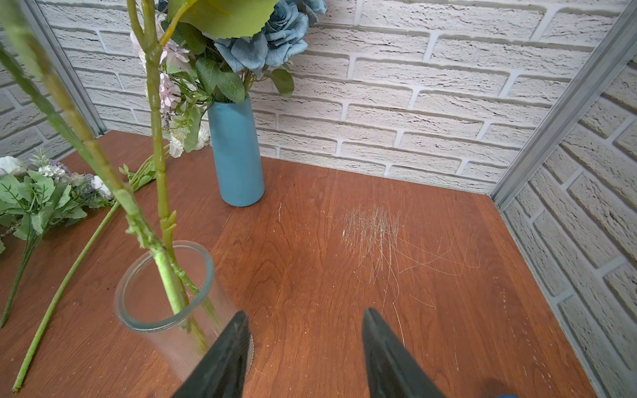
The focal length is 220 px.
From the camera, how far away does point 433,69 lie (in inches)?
18.04

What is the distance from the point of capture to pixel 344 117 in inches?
21.90

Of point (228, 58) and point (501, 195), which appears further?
point (501, 195)

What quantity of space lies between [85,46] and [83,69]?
0.237 feet

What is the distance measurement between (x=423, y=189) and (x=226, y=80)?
0.50m

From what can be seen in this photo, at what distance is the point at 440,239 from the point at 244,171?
417 mm

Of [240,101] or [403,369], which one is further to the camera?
[240,101]

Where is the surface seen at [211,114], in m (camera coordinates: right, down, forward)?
(-0.152, -0.121, 0.364)

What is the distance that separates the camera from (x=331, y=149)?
61.4 centimetres

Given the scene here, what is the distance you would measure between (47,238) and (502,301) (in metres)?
0.82

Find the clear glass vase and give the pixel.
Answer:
(178, 348)

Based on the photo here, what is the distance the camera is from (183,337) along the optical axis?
6.60 inches

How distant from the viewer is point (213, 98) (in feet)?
1.14

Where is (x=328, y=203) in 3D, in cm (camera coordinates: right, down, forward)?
(5.3, 2.0, 51.9)

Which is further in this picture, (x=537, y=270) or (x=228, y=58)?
(x=537, y=270)

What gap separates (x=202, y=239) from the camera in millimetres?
434

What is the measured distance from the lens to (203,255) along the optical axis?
0.19 meters

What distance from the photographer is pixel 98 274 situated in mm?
378

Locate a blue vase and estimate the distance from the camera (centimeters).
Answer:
(236, 155), 41.2 centimeters
